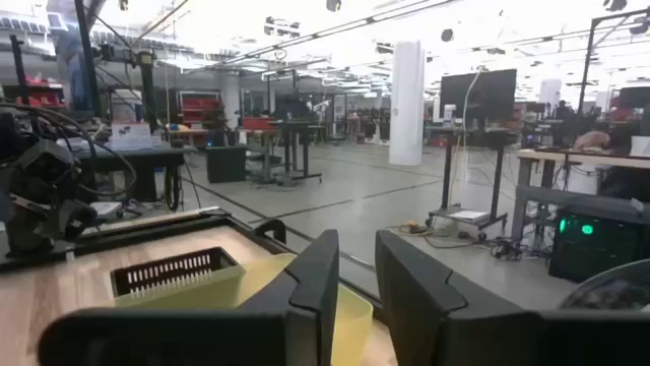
**How far is the translucent yellow plastic bin at pixel (217,290) in front of your fingers, counting only the gripper's forward direction?**
About 26.1 cm.

**As seen by the hand camera, should the hand move up or down to line up on the translucent yellow plastic bin at pixel (217,290)?**
Down.

**what sideways move puts the gripper in line with the translucent yellow plastic bin at pixel (217,290)?**
Left by 15.4 cm.

